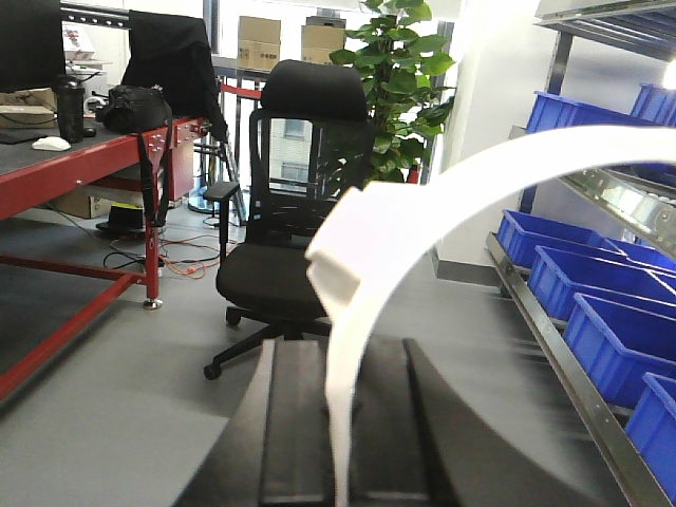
Work out how much farther the spot at (449, 81) lies from the camera than the spot at (620, 329) does.
(1) 247 centimetres
(2) 634 centimetres
(3) 396 centimetres
(4) 154 centimetres
4
With the PVC pipe at (371, 227) as zero, what's the depth of the spot at (521, 223)?
(1) 224 centimetres
(2) 75 centimetres
(3) 44 centimetres
(4) 130 centimetres
1
What is the distance between the camera and the spot at (590, 20)?
(1) 813 centimetres
(2) 389 centimetres
(3) 186 centimetres
3
Give the depth of the spot at (570, 369) relative to the camera.
(1) 73 centimetres
(2) 311 centimetres
(3) 35 centimetres
(4) 150 centimetres
4
